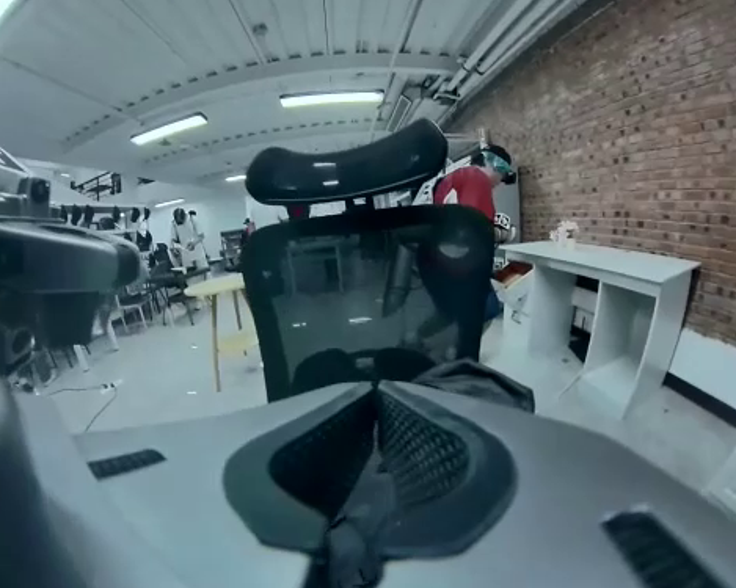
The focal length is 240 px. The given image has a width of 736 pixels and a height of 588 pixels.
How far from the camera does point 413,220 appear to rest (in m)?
0.432

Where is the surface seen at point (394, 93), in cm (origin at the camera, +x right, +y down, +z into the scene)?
(35.4, -274.0, 256.0)

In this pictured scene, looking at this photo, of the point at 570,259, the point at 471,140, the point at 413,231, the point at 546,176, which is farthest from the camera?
the point at 471,140

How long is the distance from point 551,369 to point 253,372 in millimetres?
2088

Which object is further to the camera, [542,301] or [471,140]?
[471,140]

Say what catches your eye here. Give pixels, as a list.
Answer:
- dark strap [342,552]

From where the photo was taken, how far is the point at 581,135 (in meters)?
1.088

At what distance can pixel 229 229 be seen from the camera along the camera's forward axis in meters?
4.215

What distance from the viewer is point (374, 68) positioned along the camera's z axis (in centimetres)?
179.8

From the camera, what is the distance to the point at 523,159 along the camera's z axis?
1.747 metres

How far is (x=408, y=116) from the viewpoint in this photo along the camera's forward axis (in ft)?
9.295

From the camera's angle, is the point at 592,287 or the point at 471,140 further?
the point at 471,140

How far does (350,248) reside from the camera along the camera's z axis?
461 mm

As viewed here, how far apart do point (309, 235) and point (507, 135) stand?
2.512 metres

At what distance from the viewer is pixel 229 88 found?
175.7 centimetres

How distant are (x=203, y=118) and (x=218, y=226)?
8.235ft

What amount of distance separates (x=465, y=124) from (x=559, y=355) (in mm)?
2909

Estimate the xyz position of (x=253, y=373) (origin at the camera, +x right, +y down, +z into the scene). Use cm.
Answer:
(-87.3, 62.6, 170.7)
